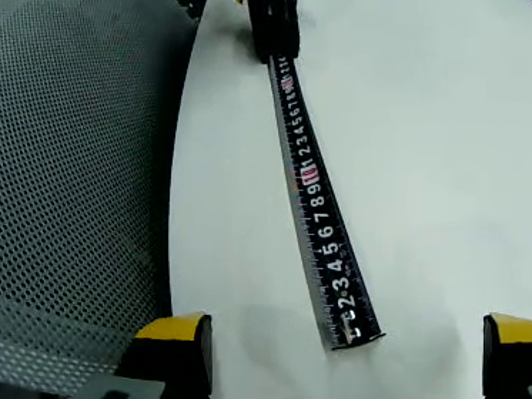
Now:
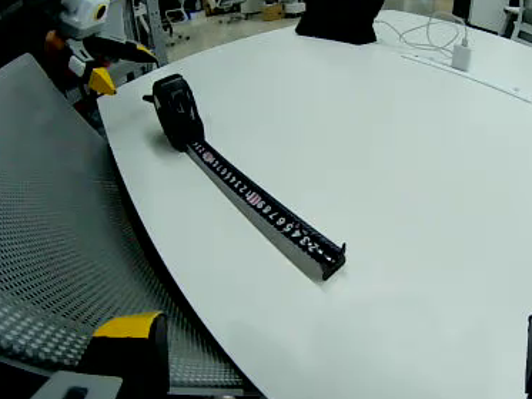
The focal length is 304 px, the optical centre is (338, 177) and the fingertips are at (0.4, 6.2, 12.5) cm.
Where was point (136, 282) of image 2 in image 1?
[121, 220]
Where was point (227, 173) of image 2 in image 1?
[297, 116]
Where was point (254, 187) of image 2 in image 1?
[320, 153]
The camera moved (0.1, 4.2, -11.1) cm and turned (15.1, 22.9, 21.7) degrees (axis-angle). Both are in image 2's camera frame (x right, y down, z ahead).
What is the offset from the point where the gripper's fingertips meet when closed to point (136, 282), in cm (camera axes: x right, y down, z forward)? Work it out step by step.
Match in image 1: (121, 220)
Lens distortion: large, but it mostly cancels out here
Without the rotation = (121, 220) rotated by (-15.1, -22.9, -21.7) degrees = (-137, 537)
Disparity in x = -137 − 136 = -273 px
Pixels from centre = -137 − 338 = -475 px
Depth = (focal length × move right − pixels from centre × move ahead) ÷ disparity = (304 × 0.1 − (-475) × (-11.1)) ÷ (-273) = (30.4 − 5272.5) ÷ (-273) = -5242.1 ÷ (-273) = 19.2 cm
Right of the camera ≈ -16.1 cm
Down from the camera ≈ 8.4 cm
From the fingertips = (right, down, depth) − fingertips = (-16.1, 8.4, 19.2) − (0.4, 6.2, 12.5) = (-16.5, 2.2, 6.7) cm
Between the fingers? no
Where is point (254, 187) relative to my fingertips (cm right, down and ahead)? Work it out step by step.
Match in image 1: (320, 153)
Lens distortion: small
Without the rotation = (320, 153) rotated by (-15.1, -22.9, -21.7) degrees = (196, 270)
Disparity in y = 270 − 187 = 83 px
Pixels from centre = 270 − 177 = 93 px
Depth = (focal length × move down − pixels from centre × move ahead) ÷ disparity = (304 × 4.2 − 93 × (-11.1)) ÷ 83 = (1276.8 − (-1032.3)) ÷ 83 = 2309.1 ÷ 83 = 27.8 cm
Right of the camera ≈ -7.9 cm
Down from the camera ≈ 0.9 cm
From the fingertips = (right, down, depth) − fingertips = (-7.9, 0.9, 27.8) − (0.4, 6.2, 12.5) = (-8.3, -5.3, 15.3) cm
Between the fingers? no
